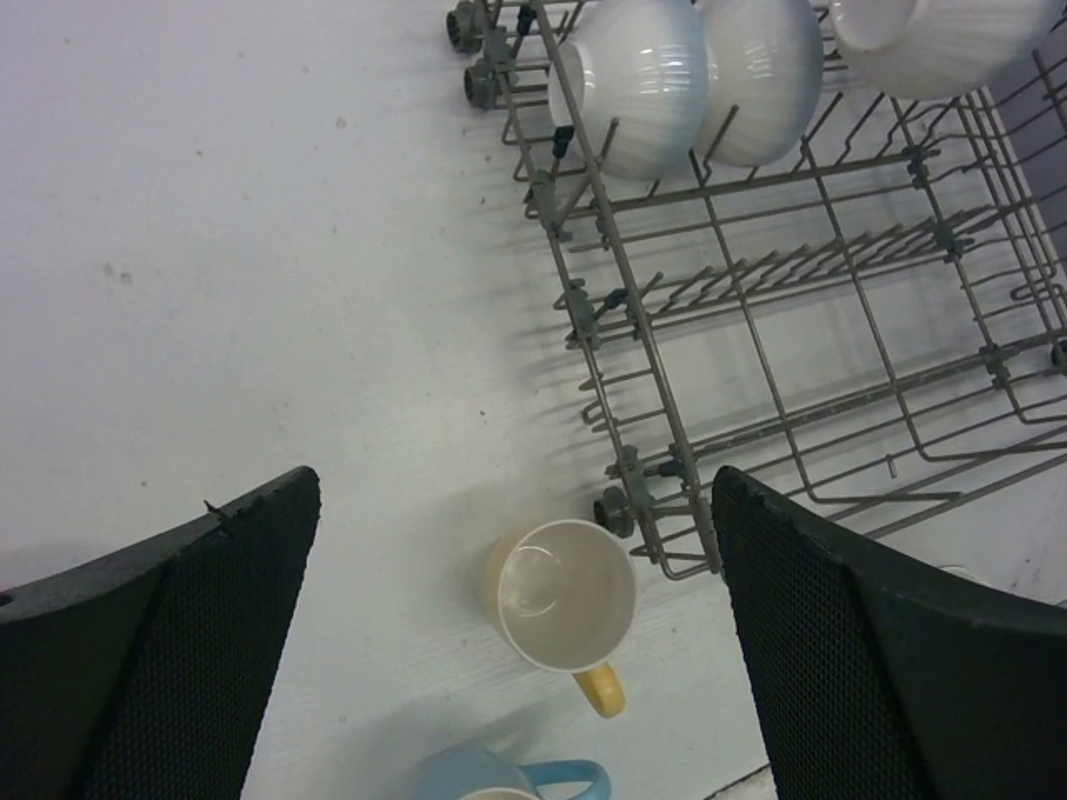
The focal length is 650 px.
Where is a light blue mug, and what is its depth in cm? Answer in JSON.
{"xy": [460, 774], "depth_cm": 34.8}
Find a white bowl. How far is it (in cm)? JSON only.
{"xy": [917, 49], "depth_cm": 31.6}
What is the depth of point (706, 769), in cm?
45.5
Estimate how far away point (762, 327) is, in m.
0.523
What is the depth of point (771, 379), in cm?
49.6
